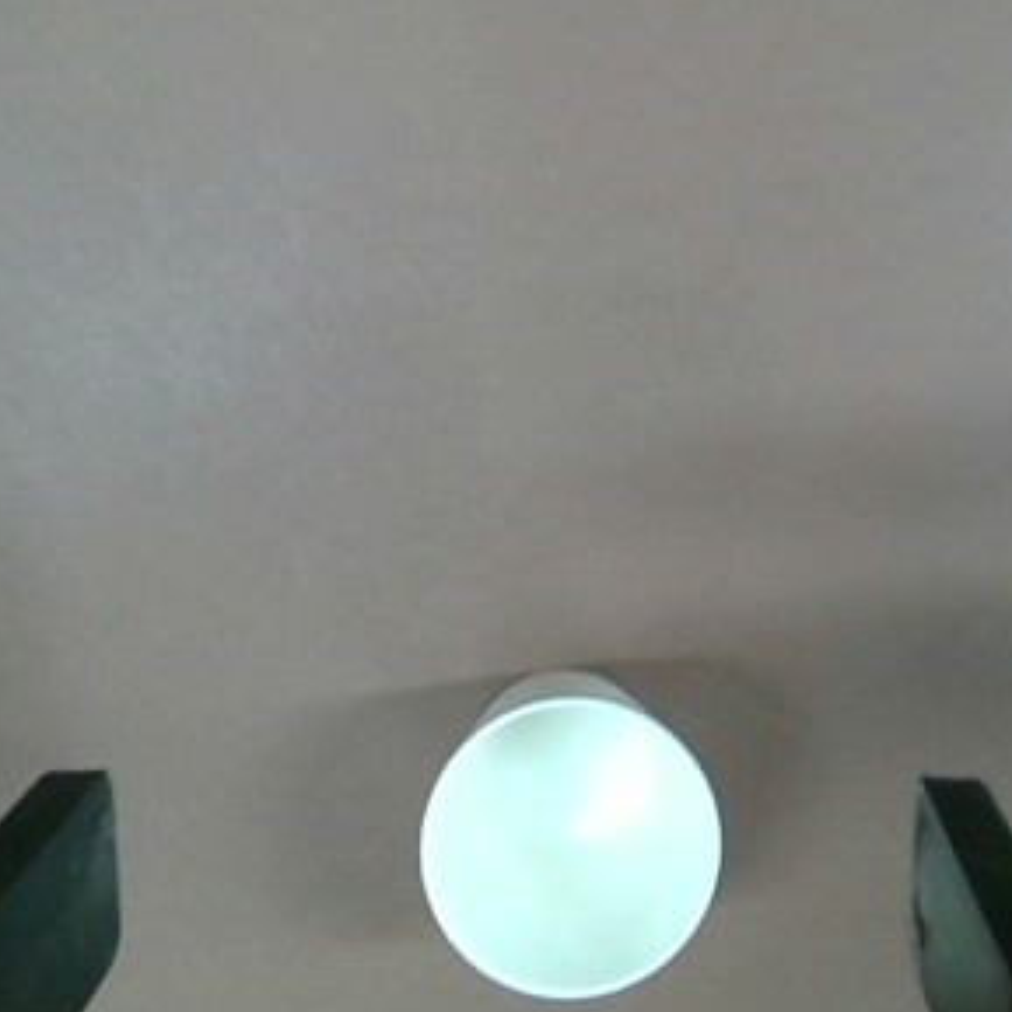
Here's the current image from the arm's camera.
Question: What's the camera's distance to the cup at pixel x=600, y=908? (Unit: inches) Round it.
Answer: 14

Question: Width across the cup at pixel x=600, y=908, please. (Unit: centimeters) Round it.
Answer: 8

